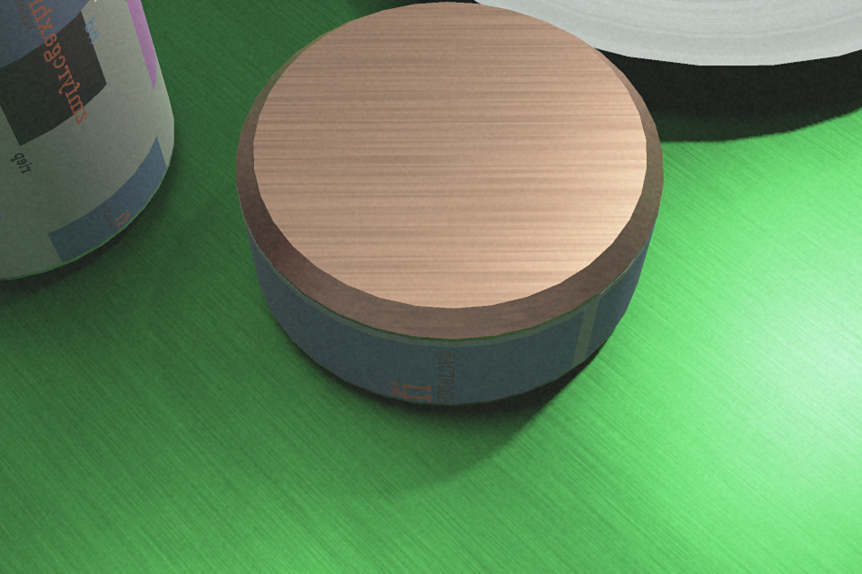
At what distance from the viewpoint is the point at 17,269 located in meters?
0.237

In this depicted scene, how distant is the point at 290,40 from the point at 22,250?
8.9 centimetres

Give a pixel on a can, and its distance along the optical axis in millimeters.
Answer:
(449, 200), 213 millimeters

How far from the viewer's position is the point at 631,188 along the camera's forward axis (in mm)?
214

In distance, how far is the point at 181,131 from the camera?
0.267 metres

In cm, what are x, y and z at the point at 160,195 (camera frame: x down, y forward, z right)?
(-2.1, 25.7, -6.2)

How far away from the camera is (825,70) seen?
0.278m

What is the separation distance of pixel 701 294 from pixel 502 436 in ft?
0.182

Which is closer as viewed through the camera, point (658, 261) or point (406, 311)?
point (406, 311)

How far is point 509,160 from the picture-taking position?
218mm

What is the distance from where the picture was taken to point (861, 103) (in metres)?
0.272

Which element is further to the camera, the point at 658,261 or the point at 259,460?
the point at 658,261

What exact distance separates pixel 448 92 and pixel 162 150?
0.068m

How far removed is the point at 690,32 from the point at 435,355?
0.364 feet

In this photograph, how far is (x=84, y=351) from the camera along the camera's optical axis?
0.771ft

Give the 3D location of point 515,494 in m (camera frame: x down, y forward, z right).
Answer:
(0.040, 0.218, 0.016)

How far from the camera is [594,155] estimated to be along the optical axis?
0.218m

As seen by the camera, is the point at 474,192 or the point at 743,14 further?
the point at 743,14
